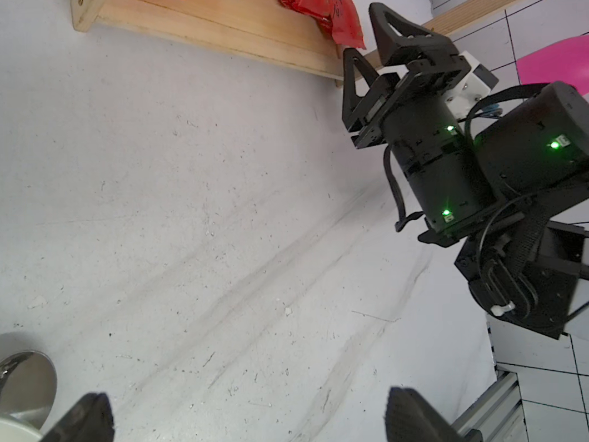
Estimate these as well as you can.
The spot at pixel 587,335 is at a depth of 28.0 cm.
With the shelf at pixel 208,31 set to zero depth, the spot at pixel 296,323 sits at 7.1 cm.
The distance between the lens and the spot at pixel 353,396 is 41.0 cm.
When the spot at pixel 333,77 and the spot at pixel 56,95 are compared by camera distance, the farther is the spot at pixel 333,77.
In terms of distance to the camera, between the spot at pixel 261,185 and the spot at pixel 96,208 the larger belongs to the spot at pixel 261,185.
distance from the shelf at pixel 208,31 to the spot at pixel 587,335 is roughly 33.1 cm
